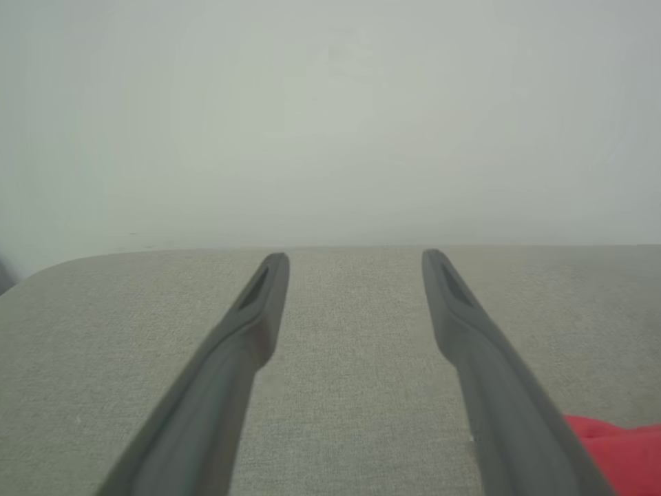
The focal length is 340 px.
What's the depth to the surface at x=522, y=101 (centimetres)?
55.1 cm.

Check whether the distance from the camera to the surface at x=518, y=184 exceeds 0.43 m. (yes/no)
Yes.

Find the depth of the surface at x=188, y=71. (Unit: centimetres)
54.0 cm.

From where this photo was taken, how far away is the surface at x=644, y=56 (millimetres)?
511 mm.

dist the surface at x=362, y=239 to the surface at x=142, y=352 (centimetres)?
44.4 cm.

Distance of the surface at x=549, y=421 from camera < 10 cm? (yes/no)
Yes.

